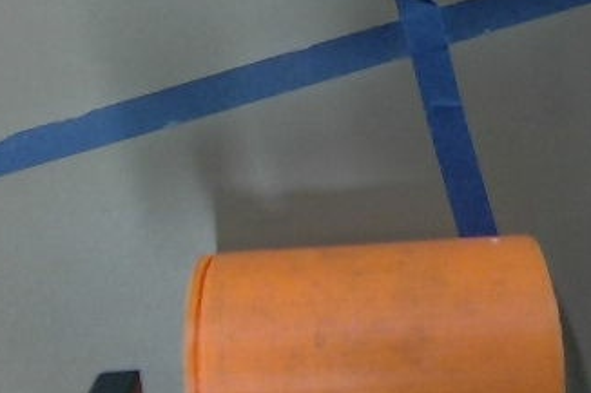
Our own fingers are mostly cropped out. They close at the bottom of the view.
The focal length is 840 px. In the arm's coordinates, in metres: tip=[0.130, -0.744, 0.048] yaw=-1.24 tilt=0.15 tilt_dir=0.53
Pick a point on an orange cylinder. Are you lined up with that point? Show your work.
Orange cylinder: pixel (376, 345)
Spot straight below the gripper: (389, 355)
Error right in the picture: about -0.003 m
Error up in the picture: about 0.002 m
Picture right, in the arm's axes = (cos(yaw), sin(yaw)) = (cos(-1.24), sin(-1.24)) = (0.325, -0.946)
Picture up, in the arm's axes = (-sin(yaw), cos(yaw)) = (0.946, 0.325)
Move = error right * picture right + error up * picture up = -0.003 * (0.325, -0.946) + 0.002 * (0.946, 0.325) = (0.001, 0.003) m
Target = tip + move = (0.130, -0.744) + (0.001, 0.003) = (0.131, -0.741) m
Length of the move = sqrt(0.001^2 + 0.003^2) = 0.003 m
Lined up (within 0.02 m)? 0.003 < 0.02, so yes
